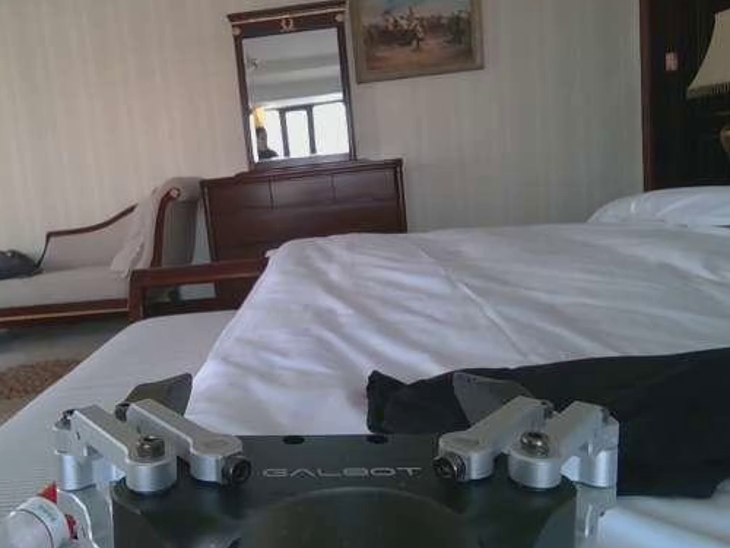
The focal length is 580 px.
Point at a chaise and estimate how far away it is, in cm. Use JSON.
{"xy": [75, 288], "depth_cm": 323.8}
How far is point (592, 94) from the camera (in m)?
3.611
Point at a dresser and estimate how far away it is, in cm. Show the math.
Position in the image: (259, 209)
Opposite edges: (206, 220), (401, 193)
Size in pixels = √((401 - 206)² + (220 - 193)²) = 197 px
Real size ≈ 114.3 cm
Distance from the camera = focal length × real size / size in pixels = 580 × 114.3 / 197 = 336.5 cm
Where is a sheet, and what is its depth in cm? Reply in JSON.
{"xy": [418, 304], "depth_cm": 88.0}
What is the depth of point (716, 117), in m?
3.382
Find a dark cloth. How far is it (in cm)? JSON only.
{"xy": [3, 263], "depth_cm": 359.9}
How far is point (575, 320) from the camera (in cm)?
72.7
